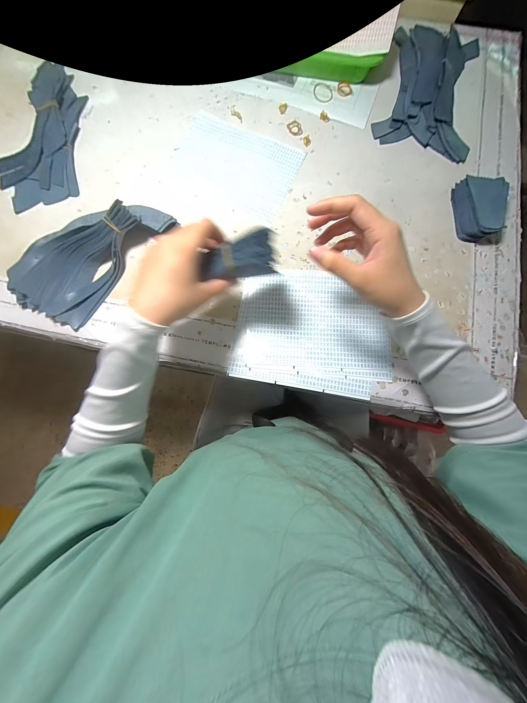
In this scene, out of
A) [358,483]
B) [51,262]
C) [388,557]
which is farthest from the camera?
[51,262]

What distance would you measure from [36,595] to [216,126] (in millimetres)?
599

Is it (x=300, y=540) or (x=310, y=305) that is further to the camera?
(x=310, y=305)

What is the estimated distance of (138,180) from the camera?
41.0cm

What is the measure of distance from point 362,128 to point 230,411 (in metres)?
0.589

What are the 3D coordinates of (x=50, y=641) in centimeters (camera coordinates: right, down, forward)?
(-9.5, 12.8, 11.0)

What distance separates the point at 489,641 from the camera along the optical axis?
12.3 centimetres

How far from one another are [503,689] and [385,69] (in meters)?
0.752

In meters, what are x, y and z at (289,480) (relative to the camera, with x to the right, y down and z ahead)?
(0.021, 0.103, 0.198)

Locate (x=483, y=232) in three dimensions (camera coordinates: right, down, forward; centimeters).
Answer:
(32.2, -17.4, 36.2)

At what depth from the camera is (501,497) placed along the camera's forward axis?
8.78 inches

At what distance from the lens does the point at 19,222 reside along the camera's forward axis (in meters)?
0.392

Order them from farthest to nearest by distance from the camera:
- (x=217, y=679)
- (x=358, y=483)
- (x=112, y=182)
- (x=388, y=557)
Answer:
(x=112, y=182)
(x=358, y=483)
(x=388, y=557)
(x=217, y=679)

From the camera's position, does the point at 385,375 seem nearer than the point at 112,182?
Yes

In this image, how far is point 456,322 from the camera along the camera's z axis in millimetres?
367

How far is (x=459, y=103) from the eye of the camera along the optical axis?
1.447ft

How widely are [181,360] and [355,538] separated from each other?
0.287 m

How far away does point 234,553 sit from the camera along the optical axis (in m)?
0.149

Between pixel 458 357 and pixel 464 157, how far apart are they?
40.1 cm

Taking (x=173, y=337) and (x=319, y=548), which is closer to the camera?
(x=319, y=548)

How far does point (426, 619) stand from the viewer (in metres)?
0.128

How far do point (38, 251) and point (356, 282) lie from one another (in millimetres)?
437

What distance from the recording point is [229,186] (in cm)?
41.4
